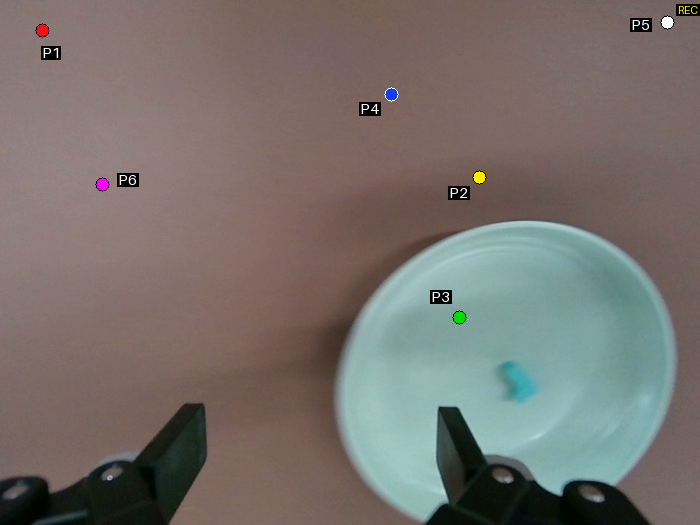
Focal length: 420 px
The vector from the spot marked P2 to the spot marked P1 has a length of 24.7 cm.
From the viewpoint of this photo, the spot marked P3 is 25.5 cm away.
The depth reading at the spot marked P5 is 23.1 cm.
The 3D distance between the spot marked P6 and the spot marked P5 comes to 32.6 cm.
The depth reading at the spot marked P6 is 23.6 cm.
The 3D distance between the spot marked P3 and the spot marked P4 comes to 13.5 cm.
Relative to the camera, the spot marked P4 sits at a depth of 23.3 cm.
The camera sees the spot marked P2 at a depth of 24.4 cm.
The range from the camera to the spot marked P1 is 21.9 cm.
